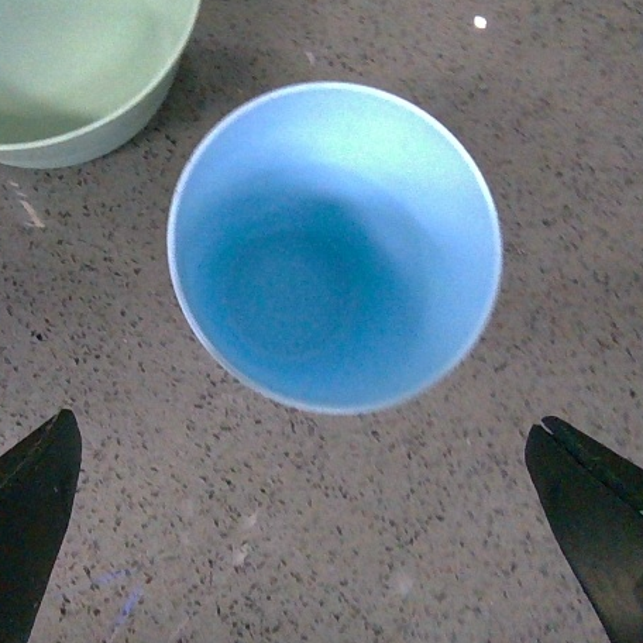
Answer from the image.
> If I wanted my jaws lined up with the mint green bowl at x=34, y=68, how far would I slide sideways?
Left 90 mm.
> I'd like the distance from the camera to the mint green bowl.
212 mm.
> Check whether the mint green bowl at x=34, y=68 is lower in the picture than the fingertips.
No.
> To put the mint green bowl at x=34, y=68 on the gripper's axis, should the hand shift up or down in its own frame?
Up.
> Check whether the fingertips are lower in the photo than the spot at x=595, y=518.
No.
